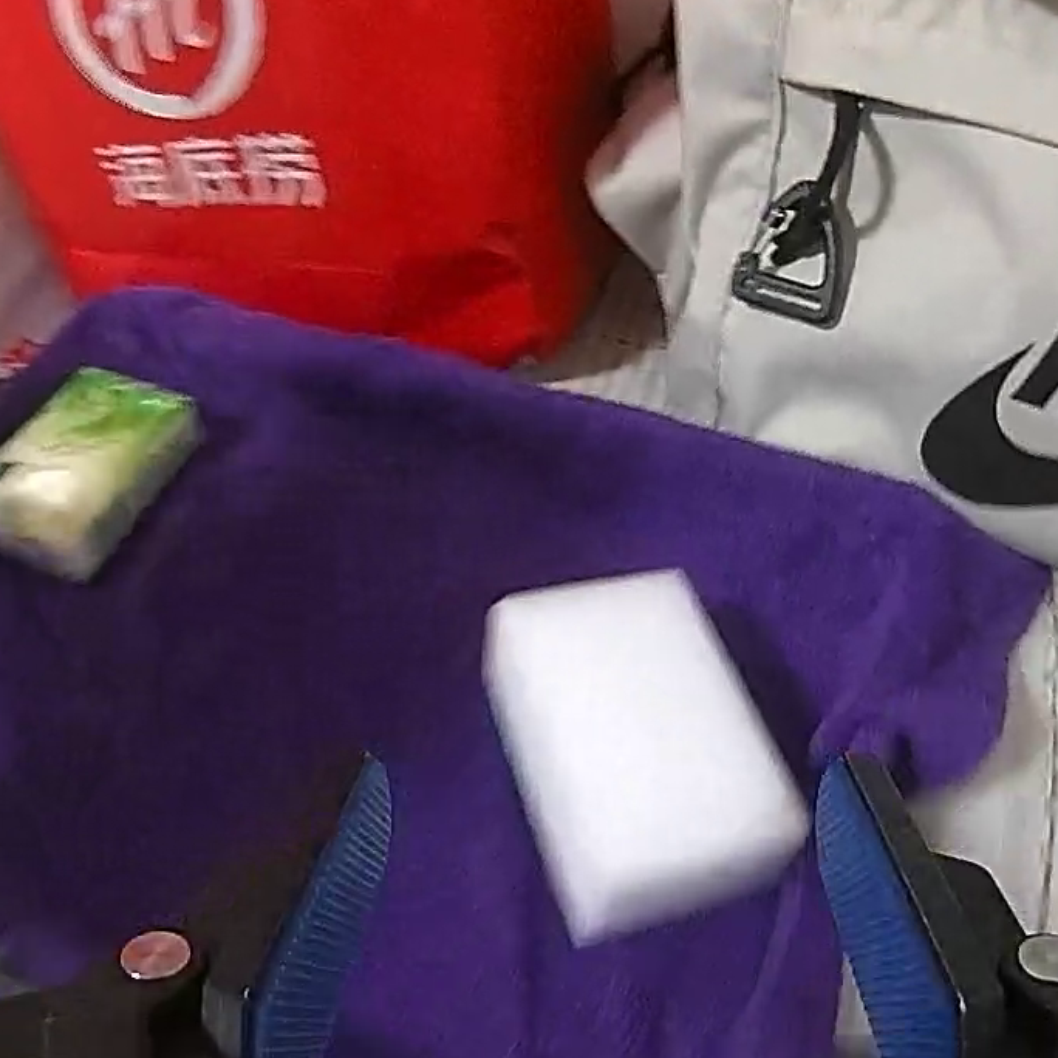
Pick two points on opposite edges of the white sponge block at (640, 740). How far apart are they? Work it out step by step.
Real span ≈ 5.9 cm
Opposite edges: (516, 783), (750, 702)
Apparent span = √((750 − 516)² + (783 − 702)²) = 248 px
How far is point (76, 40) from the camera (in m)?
0.260
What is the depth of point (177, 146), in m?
0.287
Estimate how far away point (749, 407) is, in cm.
27.6
